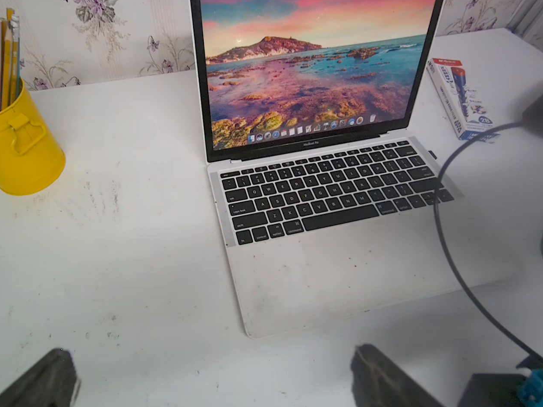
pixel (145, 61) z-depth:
19.7 inches
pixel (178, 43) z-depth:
19.8 inches
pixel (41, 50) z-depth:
16.7 inches
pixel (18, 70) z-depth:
10.7 inches
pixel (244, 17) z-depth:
12.1 inches
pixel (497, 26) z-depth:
29.4 inches
